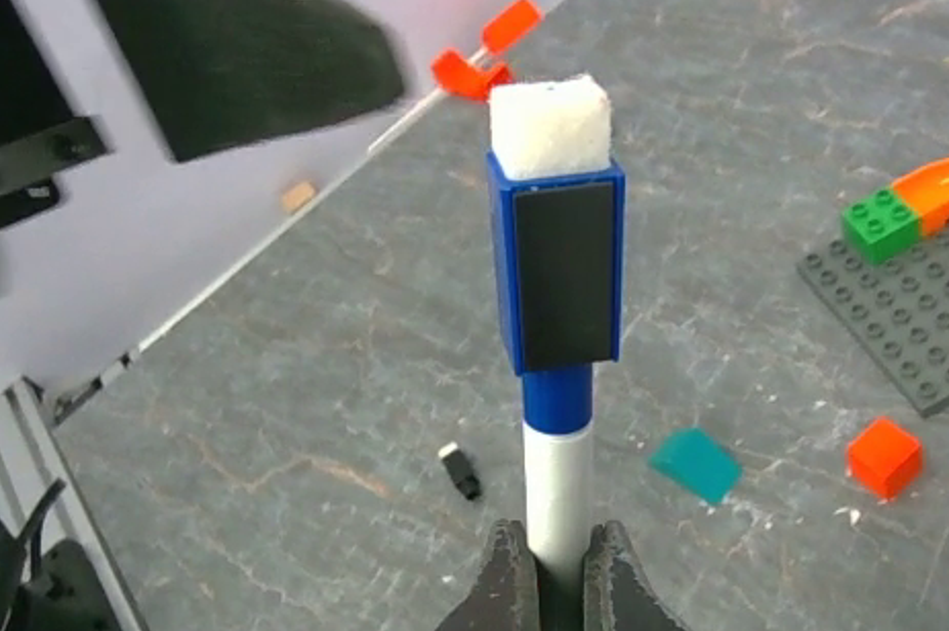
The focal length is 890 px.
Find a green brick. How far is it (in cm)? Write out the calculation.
Location: (880, 222)
Edge pixels: (850, 243), (911, 208)
Apparent size = √((911 − 850)² + (243 − 208)²) = 70 px
Real size ≈ 3.8 cm
Distance from the camera = focal length × real size ÷ apparent size = 890 × 3.8 ÷ 70 = 48.3 cm
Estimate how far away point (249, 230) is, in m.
0.80
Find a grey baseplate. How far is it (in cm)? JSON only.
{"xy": [917, 308], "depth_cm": 47.6}
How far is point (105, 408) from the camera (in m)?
0.68
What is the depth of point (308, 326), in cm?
65.2
